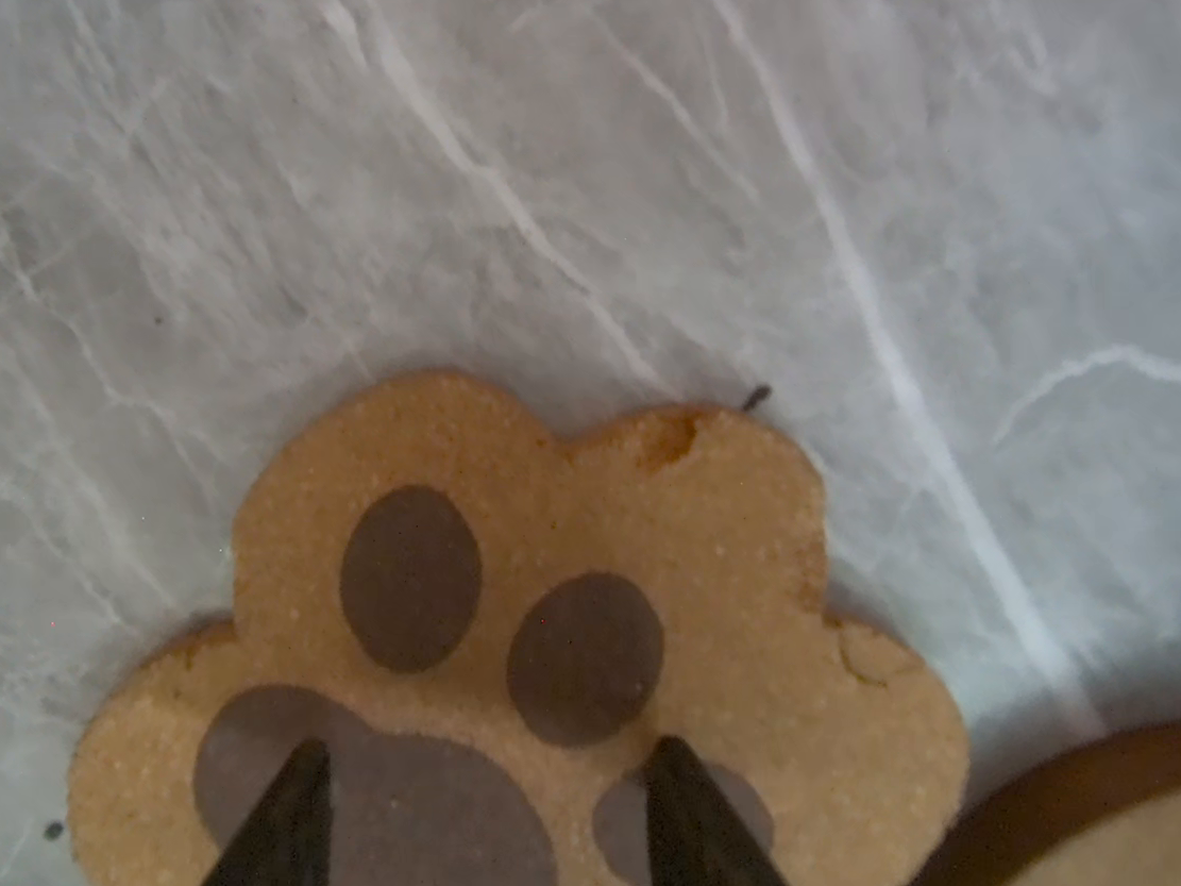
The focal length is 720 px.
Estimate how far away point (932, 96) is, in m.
0.097
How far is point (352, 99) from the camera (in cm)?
10.1
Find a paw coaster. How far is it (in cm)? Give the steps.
Pixel: (600, 499)
Edges: (110, 697), (951, 697)
Apparent span = 951 - 110 = 841 px
True span ~ 11.9 cm
Distance from the camera = focal length * true span / apparent span = 720 * 11.9 / 841 = 10.2 cm
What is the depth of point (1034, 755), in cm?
10.4
